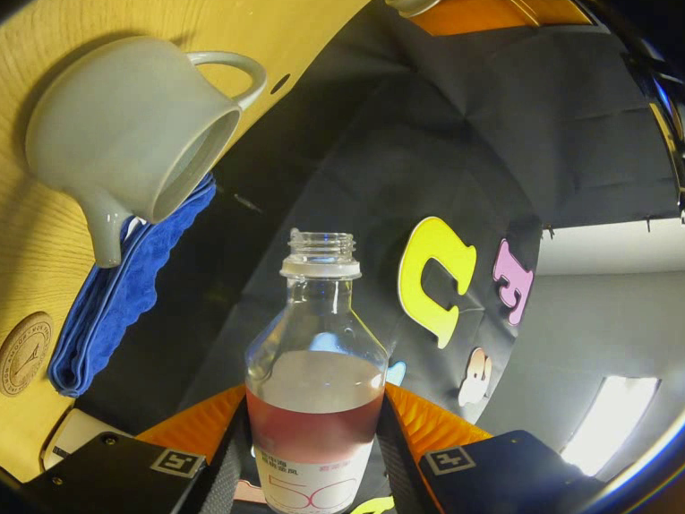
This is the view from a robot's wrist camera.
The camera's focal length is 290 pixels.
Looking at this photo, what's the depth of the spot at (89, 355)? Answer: About 0.203 m
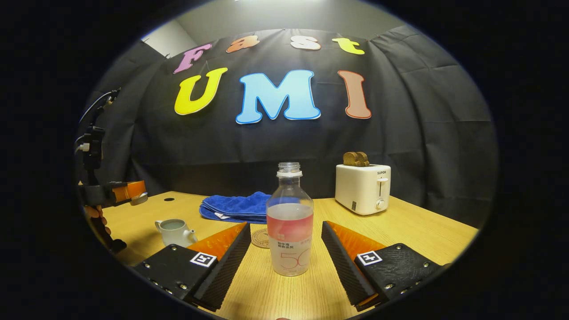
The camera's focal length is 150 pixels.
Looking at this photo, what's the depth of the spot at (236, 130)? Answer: About 0.566 m
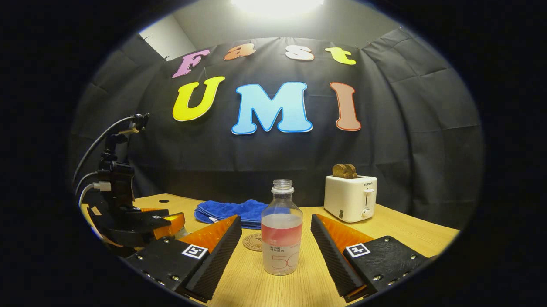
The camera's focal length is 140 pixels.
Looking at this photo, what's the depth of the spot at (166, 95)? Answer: About 0.661 m
